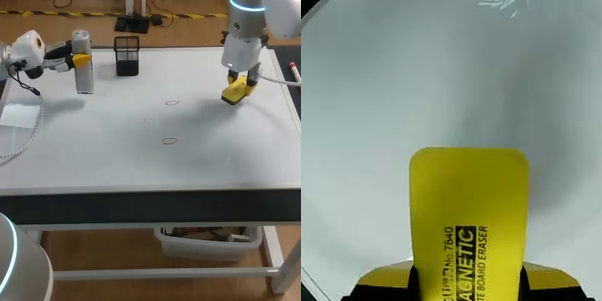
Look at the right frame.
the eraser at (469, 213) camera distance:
8.6 cm
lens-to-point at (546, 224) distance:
16.3 cm
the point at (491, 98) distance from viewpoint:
17.5 cm
